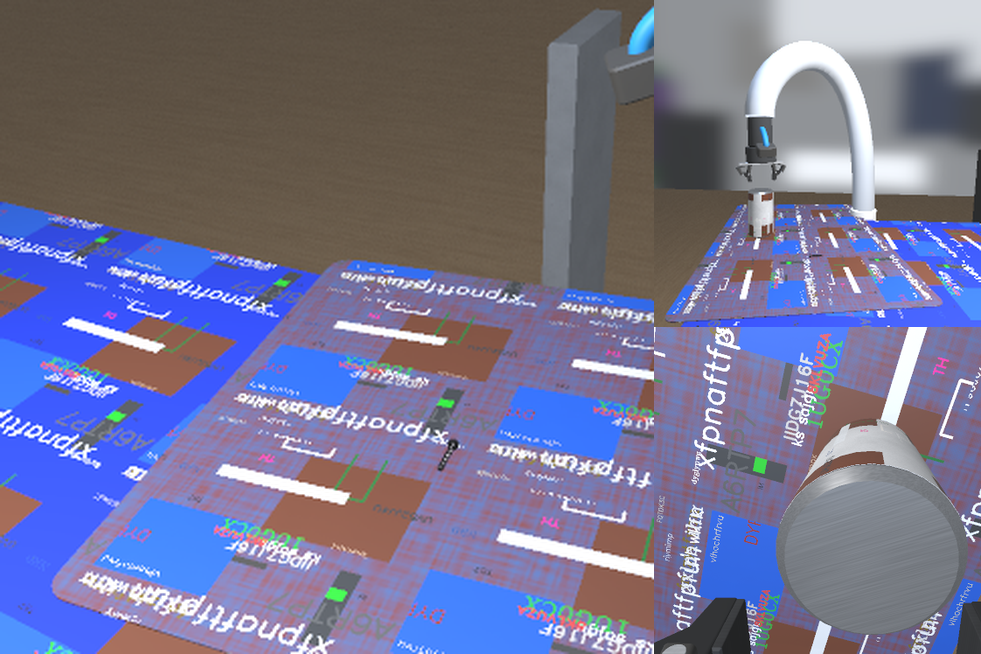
foreground pick, the can @ [871, 534] vs the surface at [958, 486]:
the can @ [871, 534]
camera depth of the surface at [898, 378]:
201 mm
the surface at [734, 369] depth estimate:
215 mm
the surface at [789, 497] z distance from camera:
240 mm
estimated depth of the surface at [697, 463]:
241 mm
